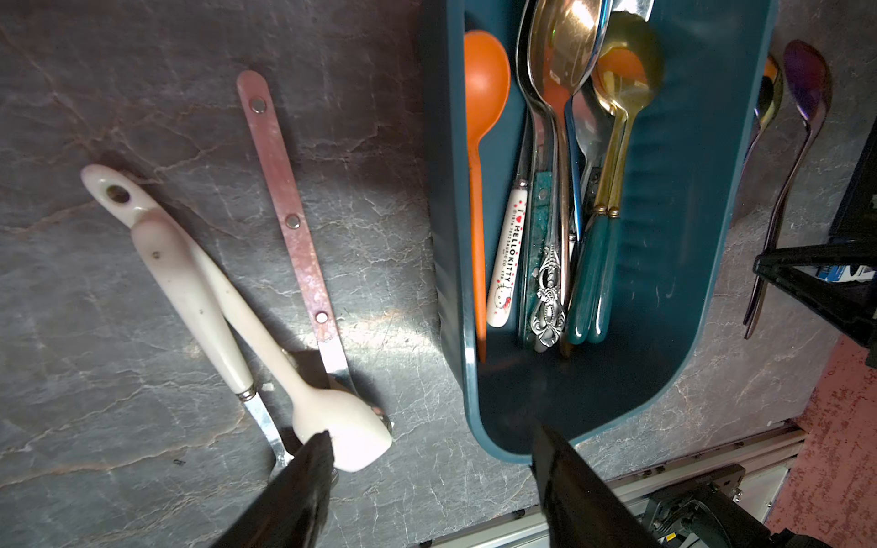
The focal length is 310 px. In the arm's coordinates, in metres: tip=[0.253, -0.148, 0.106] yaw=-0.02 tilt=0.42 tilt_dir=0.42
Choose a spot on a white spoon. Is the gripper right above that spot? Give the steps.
White spoon: at (261, 336)
Spot straight below the gripper: (373, 318)
Offset right in the picture ≈ -0.056 m
Offset up in the picture ≈ 0.006 m (as if seen from straight overhead; perspective puts the point's pixel below the landing spot)
Picture right, in the arm's axes = (cos(yaw), sin(yaw)) = (cos(-0.02), sin(-0.02)) = (1.000, -0.020)
Picture up, in the arm's axes = (-sin(yaw), cos(yaw)) = (0.020, 1.000)
Move = offset right · picture right + offset up · picture up = -0.056 · (1.000, -0.020) + 0.006 · (0.020, 1.000) = (-0.056, 0.007) m
Target = tip + move = (0.253, -0.148) + (-0.056, 0.007) = (0.197, -0.141) m
Length of the move = √((-0.056)² + 0.007²) = 0.056 m
Lined up (within 0.02 m)? 0.056 ≥ 0.02, so no
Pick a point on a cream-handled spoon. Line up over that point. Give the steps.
Cream-handled spoon: at (190, 284)
Spot straight below the gripper: (373, 318)
Offset right in the picture ≈ -0.077 m
Offset up in the picture ≈ 0.035 m
Picture right, in the arm's axes = (cos(yaw), sin(yaw)) = (cos(-0.02), sin(-0.02)) = (1.000, -0.020)
Picture up, in the arm's axes = (-sin(yaw), cos(yaw)) = (0.020, 1.000)
Move = offset right · picture right + offset up · picture up = -0.077 · (1.000, -0.020) + 0.035 · (0.020, 1.000) = (-0.076, 0.037) m
Target = tip + move = (0.253, -0.148) + (-0.076, 0.037) = (0.177, -0.111) m
Length of the move = √((-0.076)² + 0.037²) = 0.085 m
Lined up already (within 0.02 m)? 0.085 ≥ 0.02, so no
